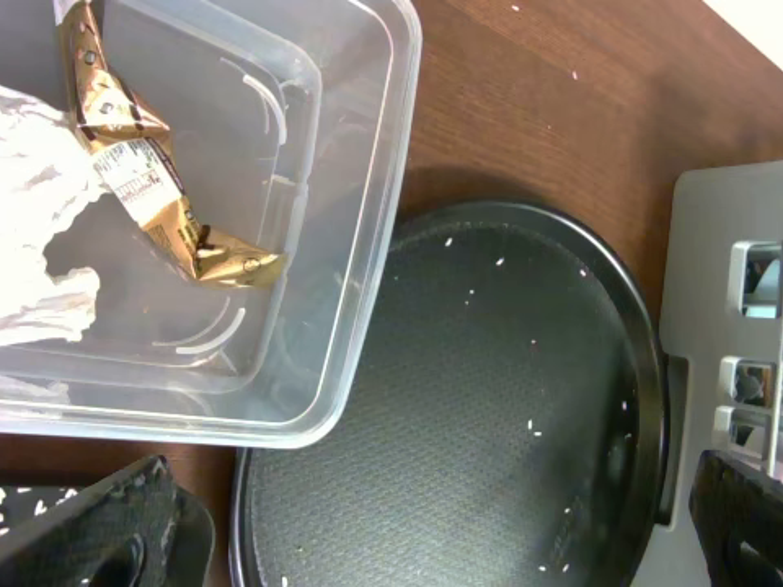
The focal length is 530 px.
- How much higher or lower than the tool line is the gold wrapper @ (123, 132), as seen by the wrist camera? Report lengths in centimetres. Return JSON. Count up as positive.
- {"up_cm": 3.7}
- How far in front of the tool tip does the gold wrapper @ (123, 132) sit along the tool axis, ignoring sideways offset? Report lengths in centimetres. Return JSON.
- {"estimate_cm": 15.3}
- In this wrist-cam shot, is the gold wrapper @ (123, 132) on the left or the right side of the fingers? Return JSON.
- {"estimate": "left"}
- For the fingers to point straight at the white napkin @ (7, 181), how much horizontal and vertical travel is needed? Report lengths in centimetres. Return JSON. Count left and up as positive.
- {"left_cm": 16.6, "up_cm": 2.2}
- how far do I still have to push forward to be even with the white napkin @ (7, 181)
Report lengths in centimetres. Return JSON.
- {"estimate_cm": 13.0}
